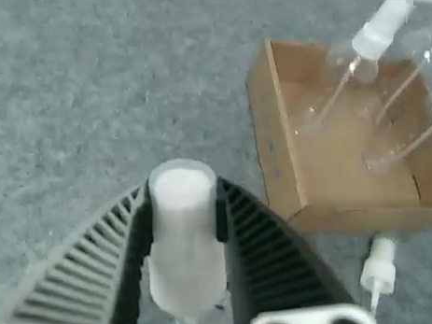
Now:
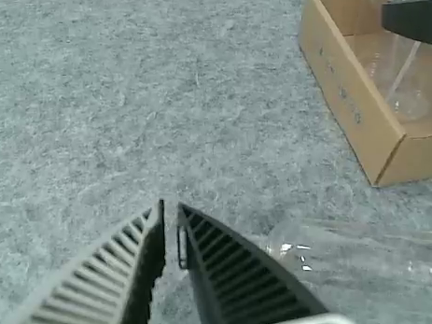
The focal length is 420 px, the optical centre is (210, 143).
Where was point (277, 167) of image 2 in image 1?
hidden
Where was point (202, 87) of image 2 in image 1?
[150, 104]
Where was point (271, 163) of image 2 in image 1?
hidden
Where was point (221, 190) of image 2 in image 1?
hidden
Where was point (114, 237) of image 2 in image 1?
on the gripper
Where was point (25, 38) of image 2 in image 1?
out of view
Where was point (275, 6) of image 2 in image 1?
[235, 34]
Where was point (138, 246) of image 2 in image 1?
on the gripper
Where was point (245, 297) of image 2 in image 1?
on the gripper
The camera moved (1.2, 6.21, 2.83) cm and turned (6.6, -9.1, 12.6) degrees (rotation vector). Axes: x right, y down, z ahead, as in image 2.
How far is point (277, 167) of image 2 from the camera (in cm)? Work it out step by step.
Same point in image 1: hidden, so can't triangulate
Depth by eye ≈ 30.0 cm
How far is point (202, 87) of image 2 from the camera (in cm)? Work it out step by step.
Same point in image 1: (150, 104)
Lens distortion: small
Corrected for the turn = (150, 104) rotated by (-6.6, 9.1, -12.6) degrees = (215, 159)
Disparity in y = 159 - 87 = 72 px
Pixels from centre = 159 - 143 = 16 px
Depth = (focal length * move down - pixels from centre * move ahead) / disparity = (420 * 6.21 - 16 * 2.83) / 72 = (2608.2 - 45.28) / 72 = 2562.92 / 72 = 35.6 cm
